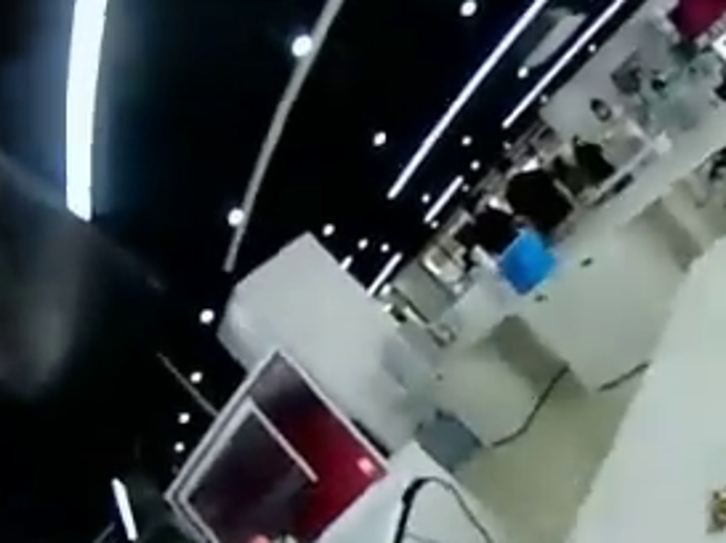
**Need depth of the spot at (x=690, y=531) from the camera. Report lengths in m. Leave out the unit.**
0.404

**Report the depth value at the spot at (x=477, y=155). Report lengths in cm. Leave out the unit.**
543.2

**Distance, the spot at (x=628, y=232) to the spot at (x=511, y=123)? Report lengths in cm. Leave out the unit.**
324.8

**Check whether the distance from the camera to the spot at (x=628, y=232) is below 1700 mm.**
No

